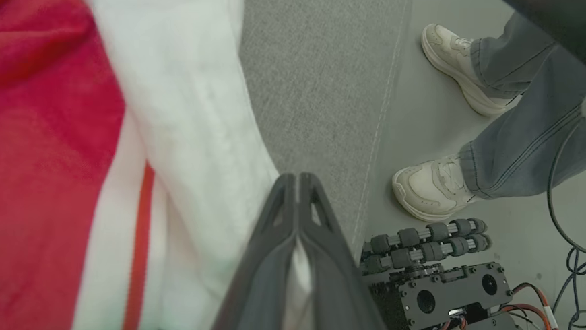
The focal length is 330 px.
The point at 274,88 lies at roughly 15.5 centimeters from the camera.
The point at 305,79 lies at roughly 16.7 centimeters from the camera.
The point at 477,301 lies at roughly 39.6 centimeters from the camera.
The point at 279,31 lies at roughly 16.9 centimeters from the camera.
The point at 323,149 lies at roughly 15.8 centimeters from the camera.
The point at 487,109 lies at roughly 74.9 centimeters from the camera.
